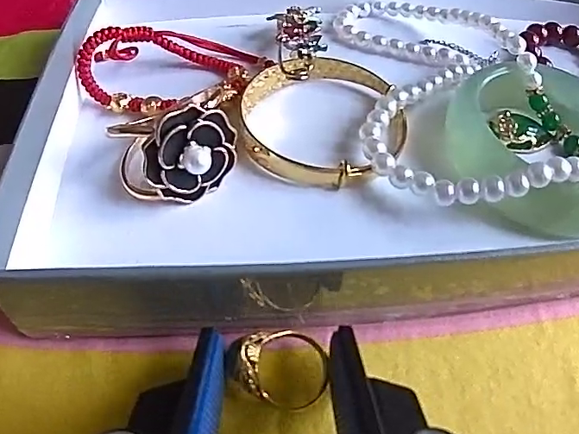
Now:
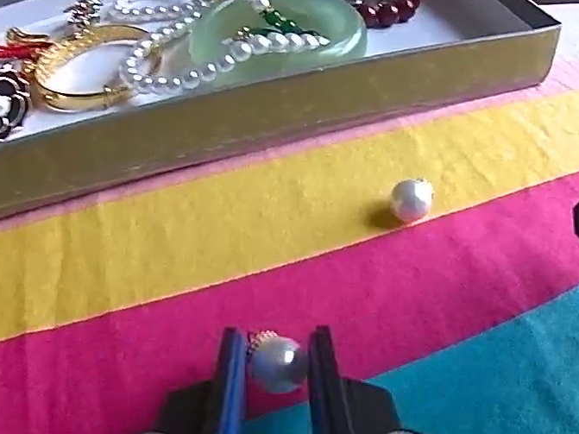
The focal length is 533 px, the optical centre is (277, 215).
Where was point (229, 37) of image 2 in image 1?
[493, 125]
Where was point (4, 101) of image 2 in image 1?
[204, 155]
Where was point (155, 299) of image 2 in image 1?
out of view
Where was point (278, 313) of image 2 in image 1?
out of view
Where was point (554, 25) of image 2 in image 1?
out of view
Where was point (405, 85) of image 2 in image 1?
out of view
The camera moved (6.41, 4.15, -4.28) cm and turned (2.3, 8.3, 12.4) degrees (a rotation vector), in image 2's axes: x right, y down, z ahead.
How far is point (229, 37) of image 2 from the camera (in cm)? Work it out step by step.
Same point in image 1: (493, 125)
Lens distortion: too large to triangulate
Estimated depth: about 23.6 cm
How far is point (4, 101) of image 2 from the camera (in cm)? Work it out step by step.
Same point in image 1: (204, 155)
Lens distortion: too large to triangulate
Estimated depth: about 18.9 cm
